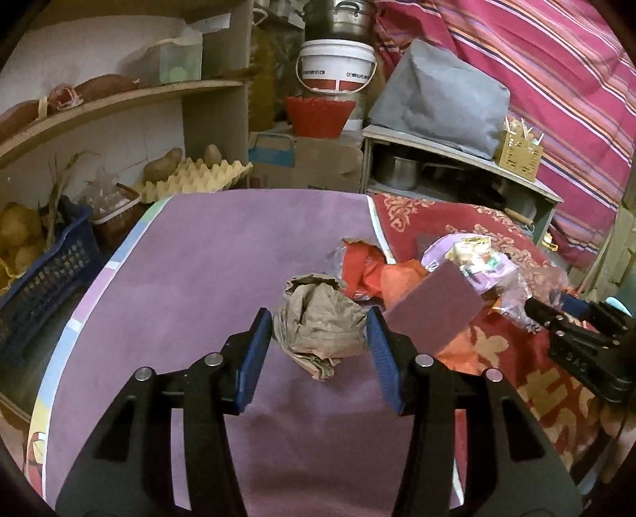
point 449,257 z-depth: 216 millimeters
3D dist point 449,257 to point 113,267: 396 millimeters
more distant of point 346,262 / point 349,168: Point 349,168
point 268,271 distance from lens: 255 millimeters
